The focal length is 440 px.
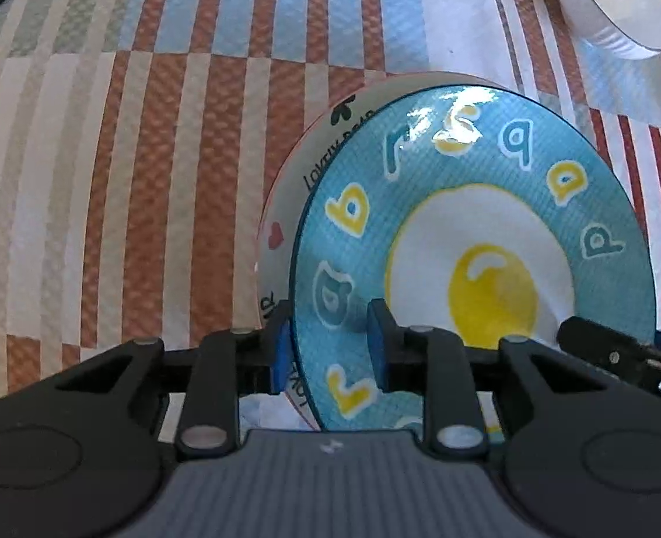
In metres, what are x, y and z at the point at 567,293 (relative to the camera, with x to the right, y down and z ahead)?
(0.124, 0.015, 0.203)

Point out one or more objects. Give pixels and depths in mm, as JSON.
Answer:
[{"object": "blue plate", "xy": [494, 211], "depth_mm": 191}]

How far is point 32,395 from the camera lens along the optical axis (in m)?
0.066

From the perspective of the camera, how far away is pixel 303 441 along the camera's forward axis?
6.4cm

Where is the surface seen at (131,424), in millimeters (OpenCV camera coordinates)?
(-33, 27, 64)

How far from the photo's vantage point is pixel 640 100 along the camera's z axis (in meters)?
0.287

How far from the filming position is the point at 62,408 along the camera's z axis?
64 mm

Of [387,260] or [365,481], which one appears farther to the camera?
[387,260]

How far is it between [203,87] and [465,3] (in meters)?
0.191

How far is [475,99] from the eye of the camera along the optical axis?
0.562ft

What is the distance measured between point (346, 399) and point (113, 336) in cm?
11.5

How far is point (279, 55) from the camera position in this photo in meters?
0.219

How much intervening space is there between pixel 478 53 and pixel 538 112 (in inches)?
3.87

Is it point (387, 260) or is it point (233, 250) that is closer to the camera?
point (387, 260)

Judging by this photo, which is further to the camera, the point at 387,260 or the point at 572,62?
the point at 572,62

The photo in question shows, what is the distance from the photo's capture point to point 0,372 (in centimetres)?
17.2

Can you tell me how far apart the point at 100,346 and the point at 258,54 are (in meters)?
0.175

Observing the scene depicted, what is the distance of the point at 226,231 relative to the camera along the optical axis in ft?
0.673
